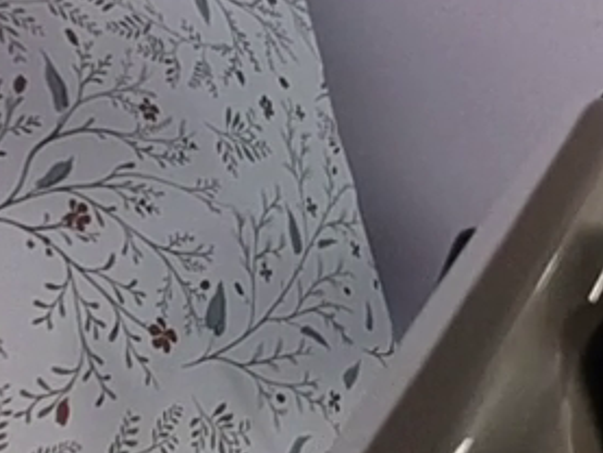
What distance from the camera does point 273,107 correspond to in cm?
53.2

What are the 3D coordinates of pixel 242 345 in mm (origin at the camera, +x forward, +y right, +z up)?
(433, -35, -69)

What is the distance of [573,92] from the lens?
0.57m

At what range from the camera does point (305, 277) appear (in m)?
0.51

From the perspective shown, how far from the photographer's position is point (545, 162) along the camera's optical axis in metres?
0.09

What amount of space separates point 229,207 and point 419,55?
0.896 feet

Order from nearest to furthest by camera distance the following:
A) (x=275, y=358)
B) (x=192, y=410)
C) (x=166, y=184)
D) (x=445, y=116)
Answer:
1. (x=192, y=410)
2. (x=166, y=184)
3. (x=275, y=358)
4. (x=445, y=116)

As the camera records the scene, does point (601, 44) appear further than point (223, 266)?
Yes

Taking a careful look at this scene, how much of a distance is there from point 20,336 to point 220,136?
20.7cm

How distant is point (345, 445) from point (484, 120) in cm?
57.0

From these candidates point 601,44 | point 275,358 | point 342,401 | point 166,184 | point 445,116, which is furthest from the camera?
point 445,116

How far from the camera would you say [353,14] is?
668mm

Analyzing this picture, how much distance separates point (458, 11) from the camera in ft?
2.03

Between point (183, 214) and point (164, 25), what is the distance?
121mm

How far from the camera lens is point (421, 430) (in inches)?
2.87

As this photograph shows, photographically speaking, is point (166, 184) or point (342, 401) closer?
point (166, 184)

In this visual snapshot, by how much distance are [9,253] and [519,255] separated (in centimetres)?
27.5

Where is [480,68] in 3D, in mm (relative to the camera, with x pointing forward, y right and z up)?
(613, 151, 136)

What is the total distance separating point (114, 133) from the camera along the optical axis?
386 mm

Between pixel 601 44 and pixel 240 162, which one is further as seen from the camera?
pixel 601 44

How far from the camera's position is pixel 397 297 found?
658 millimetres

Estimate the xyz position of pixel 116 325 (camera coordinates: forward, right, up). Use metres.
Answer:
(0.353, -0.091, -0.048)

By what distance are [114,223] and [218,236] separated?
0.277 ft
